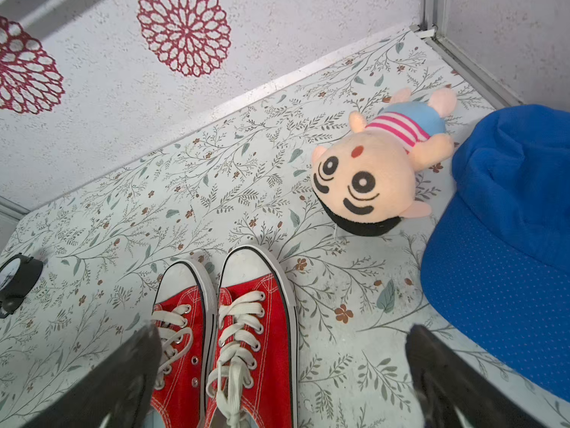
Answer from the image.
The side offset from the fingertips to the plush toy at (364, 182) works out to 8cm to the right.
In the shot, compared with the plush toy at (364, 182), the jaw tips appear lower.
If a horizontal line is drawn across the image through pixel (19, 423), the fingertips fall above it.
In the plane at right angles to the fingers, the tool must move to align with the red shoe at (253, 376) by 3cm to the left and 14cm down.
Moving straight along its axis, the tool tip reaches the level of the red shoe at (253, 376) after 7cm.
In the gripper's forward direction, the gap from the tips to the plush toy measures 17cm.
